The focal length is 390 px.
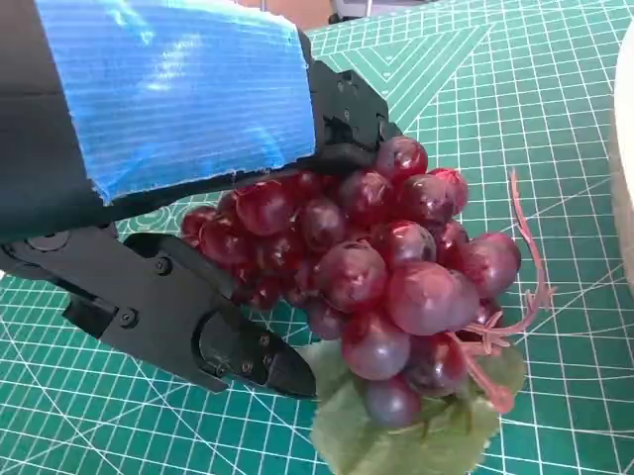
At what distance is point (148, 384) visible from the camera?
16.4cm

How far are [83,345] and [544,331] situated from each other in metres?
0.198

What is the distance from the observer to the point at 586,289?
0.442ft

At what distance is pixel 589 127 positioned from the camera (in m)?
0.177

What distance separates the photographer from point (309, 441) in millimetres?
132

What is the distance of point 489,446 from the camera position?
11.5cm

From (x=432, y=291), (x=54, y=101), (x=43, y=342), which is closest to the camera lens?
(x=54, y=101)

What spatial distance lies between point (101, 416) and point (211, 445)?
55mm

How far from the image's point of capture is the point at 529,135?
18.4 cm

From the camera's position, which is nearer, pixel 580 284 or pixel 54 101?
pixel 54 101

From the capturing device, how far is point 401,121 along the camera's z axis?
216 mm

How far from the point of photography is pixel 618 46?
0.203 metres

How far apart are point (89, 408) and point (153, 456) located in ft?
0.139

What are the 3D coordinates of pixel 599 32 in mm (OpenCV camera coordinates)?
(158, -116, 214)

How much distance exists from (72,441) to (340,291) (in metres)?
0.142

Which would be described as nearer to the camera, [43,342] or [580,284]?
[580,284]

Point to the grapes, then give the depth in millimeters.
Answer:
[382, 268], 94 millimeters

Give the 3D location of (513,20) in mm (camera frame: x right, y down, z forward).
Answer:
(125, -139, 244)
